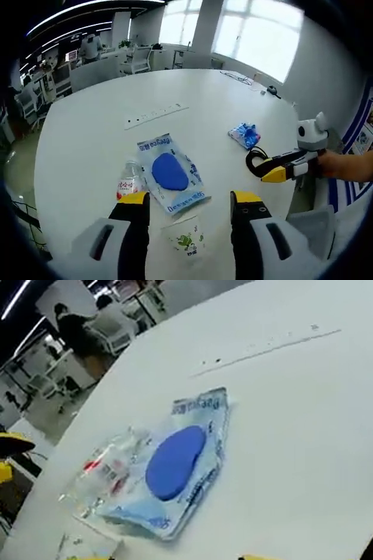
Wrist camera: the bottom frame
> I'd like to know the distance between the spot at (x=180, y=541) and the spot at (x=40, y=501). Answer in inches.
16.4in
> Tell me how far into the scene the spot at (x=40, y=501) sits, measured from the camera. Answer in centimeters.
48.2cm
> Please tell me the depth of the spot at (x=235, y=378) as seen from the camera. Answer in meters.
0.399m
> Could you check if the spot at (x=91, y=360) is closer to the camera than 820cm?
yes
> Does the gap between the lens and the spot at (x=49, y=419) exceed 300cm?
yes
